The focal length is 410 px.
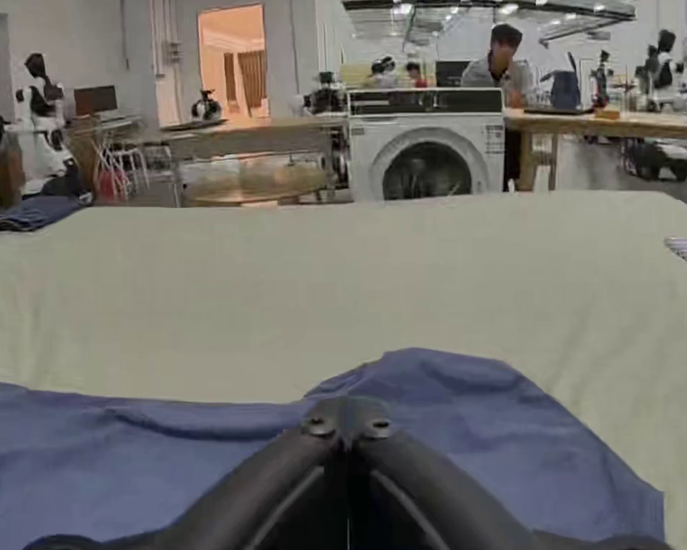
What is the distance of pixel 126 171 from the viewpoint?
415.3 centimetres

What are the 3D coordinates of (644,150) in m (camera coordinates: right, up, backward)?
(3.003, 1.139, -3.265)

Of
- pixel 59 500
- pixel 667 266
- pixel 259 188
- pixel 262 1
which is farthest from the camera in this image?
pixel 262 1

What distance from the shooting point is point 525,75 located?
2.140 meters

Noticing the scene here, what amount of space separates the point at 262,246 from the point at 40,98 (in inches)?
142.73

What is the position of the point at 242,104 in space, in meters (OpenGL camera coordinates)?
(-1.645, 2.708, -6.125)

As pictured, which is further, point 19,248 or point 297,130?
point 297,130

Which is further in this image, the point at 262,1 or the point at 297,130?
the point at 262,1

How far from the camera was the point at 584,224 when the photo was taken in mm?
764

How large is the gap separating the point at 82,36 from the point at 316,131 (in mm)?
5210

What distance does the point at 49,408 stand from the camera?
0.354 metres

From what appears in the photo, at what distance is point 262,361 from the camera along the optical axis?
0.454 metres

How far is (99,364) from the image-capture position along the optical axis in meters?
0.440

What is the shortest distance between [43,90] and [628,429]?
14.067 feet

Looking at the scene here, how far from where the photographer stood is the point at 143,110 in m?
5.415

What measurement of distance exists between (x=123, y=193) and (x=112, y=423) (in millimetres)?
4301

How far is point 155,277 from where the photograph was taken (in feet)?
2.167

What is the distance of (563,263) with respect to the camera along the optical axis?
61.6cm

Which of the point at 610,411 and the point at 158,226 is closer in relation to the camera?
the point at 610,411

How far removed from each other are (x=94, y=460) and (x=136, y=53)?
21.314ft

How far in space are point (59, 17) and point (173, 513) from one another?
20.348 ft

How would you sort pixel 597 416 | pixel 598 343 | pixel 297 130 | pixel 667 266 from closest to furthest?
pixel 597 416 < pixel 598 343 < pixel 667 266 < pixel 297 130

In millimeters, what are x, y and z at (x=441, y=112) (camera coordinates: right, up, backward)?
(357, 579, -1381)
